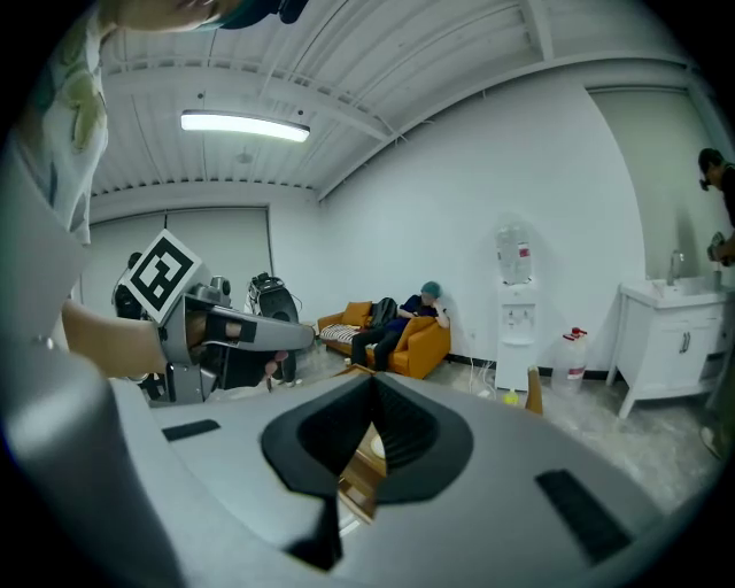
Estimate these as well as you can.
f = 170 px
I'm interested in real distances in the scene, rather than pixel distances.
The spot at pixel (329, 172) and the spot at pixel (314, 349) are 3.03 meters apart.
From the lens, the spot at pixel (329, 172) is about 2.61 meters away.
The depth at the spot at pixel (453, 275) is 1.63 meters.
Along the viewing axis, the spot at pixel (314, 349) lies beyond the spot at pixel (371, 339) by 0.94 meters.
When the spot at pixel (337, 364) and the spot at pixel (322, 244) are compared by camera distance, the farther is the spot at pixel (322, 244).
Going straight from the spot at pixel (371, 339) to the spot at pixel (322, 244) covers 2.30 meters.
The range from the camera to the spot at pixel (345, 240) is 2.83 meters.
